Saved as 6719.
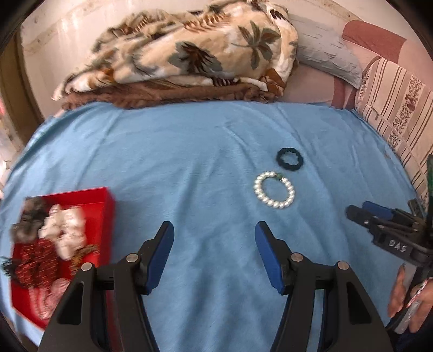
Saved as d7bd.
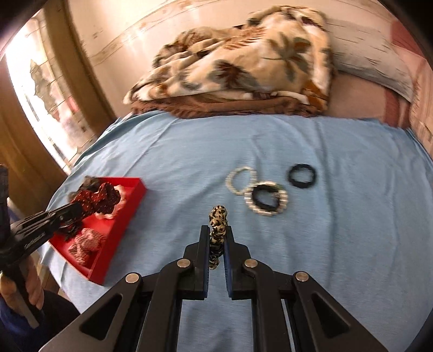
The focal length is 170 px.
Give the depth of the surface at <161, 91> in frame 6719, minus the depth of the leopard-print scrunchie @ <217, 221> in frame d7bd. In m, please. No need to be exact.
0.31 m

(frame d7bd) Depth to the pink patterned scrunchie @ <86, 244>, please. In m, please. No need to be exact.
0.23 m

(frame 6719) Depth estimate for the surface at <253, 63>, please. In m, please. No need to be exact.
0.38 m

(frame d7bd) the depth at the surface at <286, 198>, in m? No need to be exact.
0.25 m

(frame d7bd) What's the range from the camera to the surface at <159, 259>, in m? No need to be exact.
0.23 m

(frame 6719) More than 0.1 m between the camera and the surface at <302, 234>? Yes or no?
Yes

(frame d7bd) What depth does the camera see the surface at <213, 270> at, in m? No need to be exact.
0.20 m

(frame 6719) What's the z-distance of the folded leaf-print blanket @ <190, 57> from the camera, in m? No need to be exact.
0.34 m

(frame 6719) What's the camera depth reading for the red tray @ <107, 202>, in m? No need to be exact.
0.20 m

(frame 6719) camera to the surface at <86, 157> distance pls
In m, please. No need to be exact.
0.29 m

